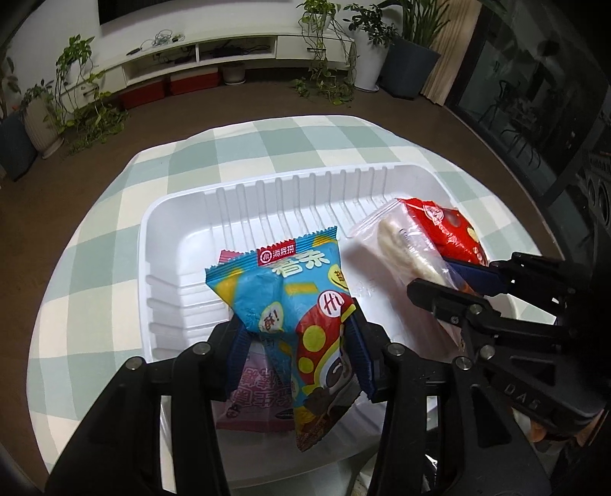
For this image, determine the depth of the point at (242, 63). 133.8 cm
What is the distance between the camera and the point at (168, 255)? 16.0 cm
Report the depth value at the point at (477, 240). 15.3 cm
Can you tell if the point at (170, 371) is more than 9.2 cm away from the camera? no
